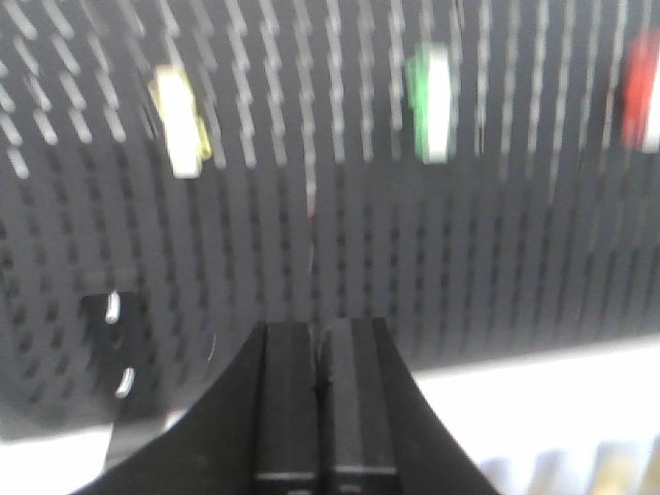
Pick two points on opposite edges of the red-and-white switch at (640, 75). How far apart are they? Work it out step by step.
True size ~ 6.5 cm
Edges: (640, 34), (640, 150)
Size in pixels = 150 - 34 = 116 px
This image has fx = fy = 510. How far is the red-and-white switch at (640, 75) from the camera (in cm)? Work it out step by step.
Distance = focal length * true size / size in pixels = 510 * 6.5 / 116 = 28.6 cm
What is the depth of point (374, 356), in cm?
9.6
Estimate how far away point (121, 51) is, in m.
0.244
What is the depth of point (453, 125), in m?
0.278
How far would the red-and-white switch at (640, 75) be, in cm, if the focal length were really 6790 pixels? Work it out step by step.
Distance = focal length * true size / size in pixels = 6790 * 6.5 / 116 = 380.5 cm
